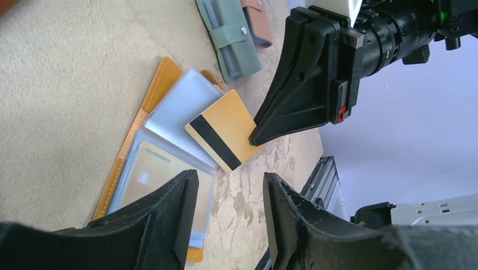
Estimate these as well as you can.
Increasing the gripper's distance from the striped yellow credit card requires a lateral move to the right.
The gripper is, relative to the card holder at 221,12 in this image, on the right.
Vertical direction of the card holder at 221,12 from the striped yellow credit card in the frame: up
